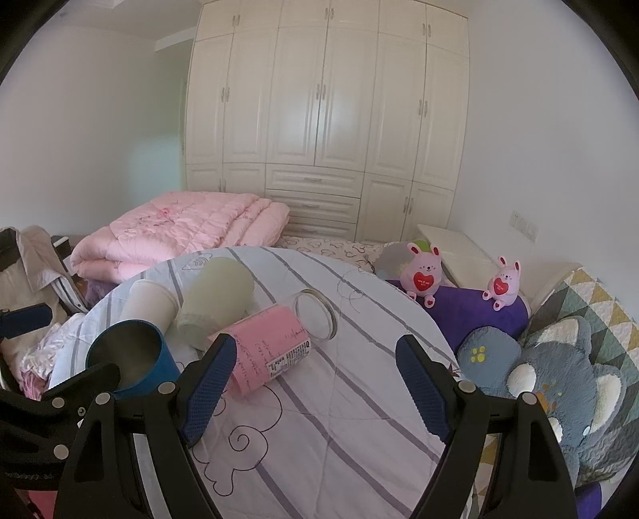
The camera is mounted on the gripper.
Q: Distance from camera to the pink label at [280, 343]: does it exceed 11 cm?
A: yes
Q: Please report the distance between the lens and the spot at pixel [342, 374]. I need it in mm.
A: 251 mm
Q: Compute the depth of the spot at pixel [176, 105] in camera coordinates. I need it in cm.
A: 233.5 cm
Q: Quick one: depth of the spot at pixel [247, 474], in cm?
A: 14.6 cm
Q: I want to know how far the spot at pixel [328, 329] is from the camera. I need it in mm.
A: 304 mm
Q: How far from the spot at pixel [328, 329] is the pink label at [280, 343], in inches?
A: 3.9 in
